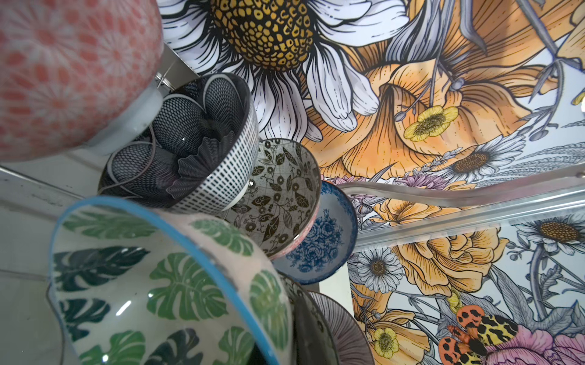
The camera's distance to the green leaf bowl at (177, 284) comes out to 4.8 inches.
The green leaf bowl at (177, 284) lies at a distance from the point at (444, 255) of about 24.1 inches.
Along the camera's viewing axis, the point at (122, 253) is 3.9 inches out.
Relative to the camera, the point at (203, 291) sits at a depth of 4.8 inches.
